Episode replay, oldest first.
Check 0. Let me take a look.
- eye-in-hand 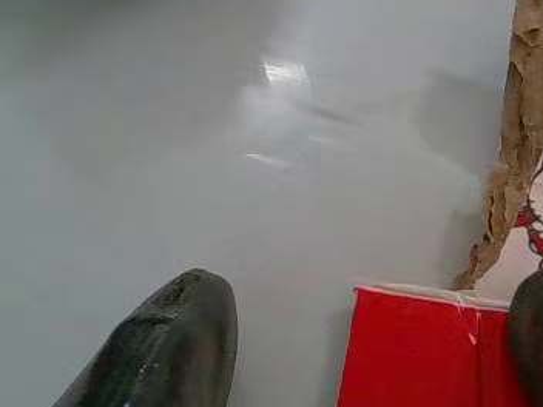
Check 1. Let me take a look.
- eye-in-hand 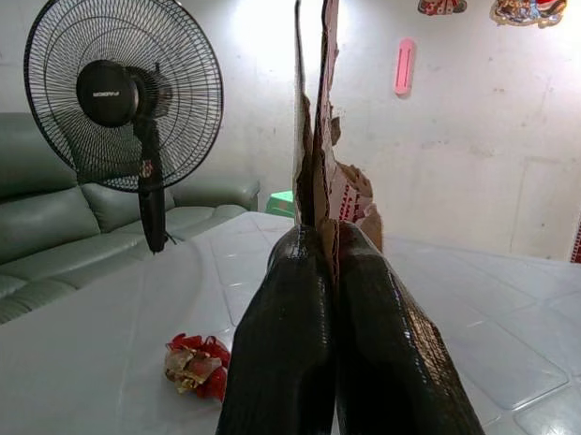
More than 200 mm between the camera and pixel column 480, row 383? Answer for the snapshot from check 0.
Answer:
no
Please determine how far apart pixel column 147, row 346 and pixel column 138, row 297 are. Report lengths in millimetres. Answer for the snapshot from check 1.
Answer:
It comes to 117 mm.
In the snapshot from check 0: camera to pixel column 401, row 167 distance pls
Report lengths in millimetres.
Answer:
132 mm from the camera.
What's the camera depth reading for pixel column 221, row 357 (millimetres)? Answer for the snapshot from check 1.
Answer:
It's about 344 mm away.
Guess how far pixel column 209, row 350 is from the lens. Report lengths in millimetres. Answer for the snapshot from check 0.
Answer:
I'd estimate 86 mm.
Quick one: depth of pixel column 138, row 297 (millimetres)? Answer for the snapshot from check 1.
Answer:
It's about 507 mm away.
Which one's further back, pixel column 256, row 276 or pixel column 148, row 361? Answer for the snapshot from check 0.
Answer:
Pixel column 256, row 276 is the more distant one.
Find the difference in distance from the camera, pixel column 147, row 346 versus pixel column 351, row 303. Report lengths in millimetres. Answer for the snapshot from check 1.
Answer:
Depth difference is 341 mm.
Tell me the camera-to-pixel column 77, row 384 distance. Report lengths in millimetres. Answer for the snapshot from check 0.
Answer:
That's 66 mm.
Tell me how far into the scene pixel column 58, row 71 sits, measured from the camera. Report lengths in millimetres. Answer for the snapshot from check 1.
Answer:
I'd say 741 mm.
